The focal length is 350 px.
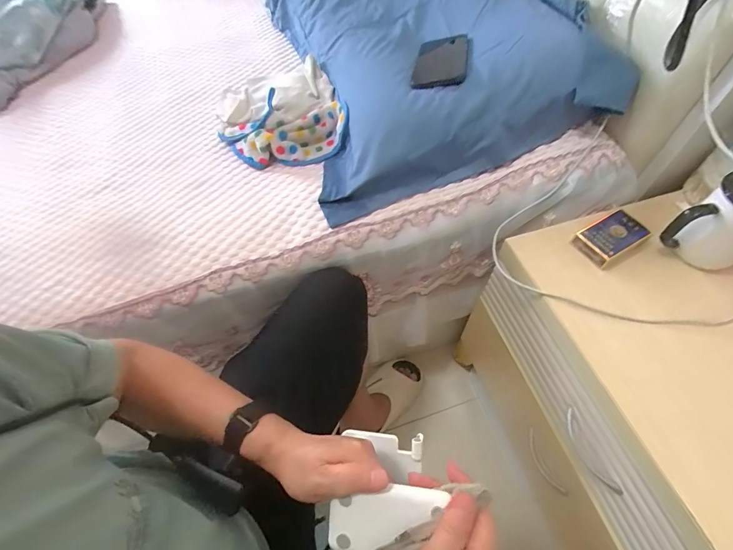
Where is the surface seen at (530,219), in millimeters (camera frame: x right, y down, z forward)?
(248, -84, 533)

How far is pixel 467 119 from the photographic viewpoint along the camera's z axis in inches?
19.26

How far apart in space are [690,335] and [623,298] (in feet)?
0.250

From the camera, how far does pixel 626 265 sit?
1.551 feet

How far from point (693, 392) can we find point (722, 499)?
0.346 feet

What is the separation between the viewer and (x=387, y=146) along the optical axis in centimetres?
51.0

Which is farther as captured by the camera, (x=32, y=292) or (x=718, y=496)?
(x=32, y=292)

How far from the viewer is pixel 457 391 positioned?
0.845 m

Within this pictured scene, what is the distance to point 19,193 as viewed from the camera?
2.556 feet

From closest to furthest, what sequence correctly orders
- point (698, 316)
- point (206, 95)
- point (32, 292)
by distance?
point (698, 316)
point (32, 292)
point (206, 95)

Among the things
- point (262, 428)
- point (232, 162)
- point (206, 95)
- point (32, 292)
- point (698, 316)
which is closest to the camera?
point (262, 428)

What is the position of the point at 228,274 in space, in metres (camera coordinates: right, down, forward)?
(-0.193, 0.000, 0.493)

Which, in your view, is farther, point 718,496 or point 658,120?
point 658,120

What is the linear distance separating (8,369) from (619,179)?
27.55 inches

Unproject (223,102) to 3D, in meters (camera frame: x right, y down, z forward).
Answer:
(-0.297, -0.357, 0.733)

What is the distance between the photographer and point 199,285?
0.489 metres

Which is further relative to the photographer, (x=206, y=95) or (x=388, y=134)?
(x=206, y=95)

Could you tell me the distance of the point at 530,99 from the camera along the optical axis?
48.9 cm

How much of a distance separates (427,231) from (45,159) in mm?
847

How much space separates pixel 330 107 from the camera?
0.589m

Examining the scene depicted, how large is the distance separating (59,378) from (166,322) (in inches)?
10.15

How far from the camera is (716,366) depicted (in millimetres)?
402

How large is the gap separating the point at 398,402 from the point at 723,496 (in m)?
0.547
